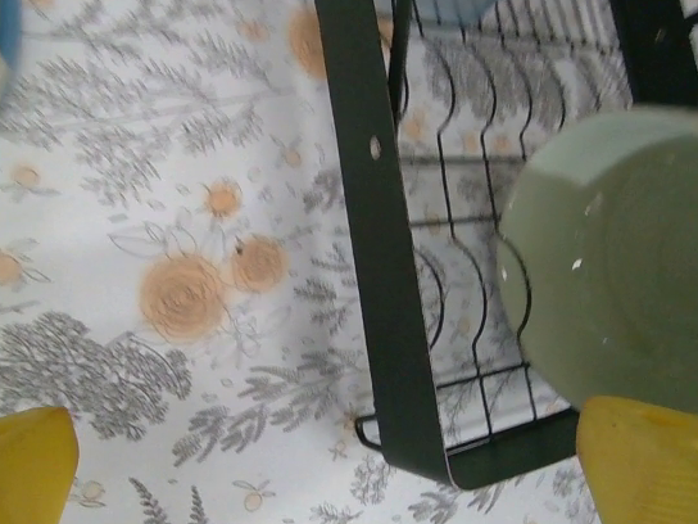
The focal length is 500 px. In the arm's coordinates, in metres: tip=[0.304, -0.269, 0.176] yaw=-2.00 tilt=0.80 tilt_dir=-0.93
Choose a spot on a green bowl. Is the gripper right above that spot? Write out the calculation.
Green bowl: pixel (610, 245)
Spot straight below the gripper: (172, 389)
Offset right in the image ≈ 0.225 m
Offset up in the image ≈ 0.073 m
Image right, in the arm's axes = (cos(yaw), sin(yaw)) = (cos(-2.00), sin(-2.00)) = (-0.416, -0.909)
Image up, in the arm's axes = (-sin(yaw), cos(yaw)) = (0.909, -0.416)
Move = offset right * image right + offset up * image up = 0.225 * (-0.416, -0.909) + 0.073 * (0.909, -0.416) = (-0.027, -0.235) m
New position = tip + move = (0.304, -0.269) + (-0.027, -0.235) = (0.277, -0.504) m
Length of the move = sqrt((-0.027)^2 + (-0.235)^2) = 0.237 m
Lined up (within 0.02 m)? 0.237 >= 0.02, so no
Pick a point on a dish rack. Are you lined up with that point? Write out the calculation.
Dish rack: pixel (649, 66)
Spot straight below the gripper: (172, 389)
Offset right in the image ≈ 0.339 m
Offset up in the image ≈ 0.230 m
Image right, in the arm's axes = (cos(yaw), sin(yaw)) = (cos(-2.00), sin(-2.00)) = (-0.416, -0.909)
Image up, in the arm's axes = (-sin(yaw), cos(yaw)) = (0.909, -0.416)
Move = offset right * image right + offset up * image up = 0.339 * (-0.416, -0.909) + 0.230 * (0.909, -0.416) = (0.068, -0.404) m
New position = tip + move = (0.304, -0.269) + (0.068, -0.404) = (0.372, -0.673) m
Length of the move = sqrt(0.068^2 + (-0.404)^2) = 0.410 m
Lined up (within 0.02 m)? 0.410 >= 0.02, so no
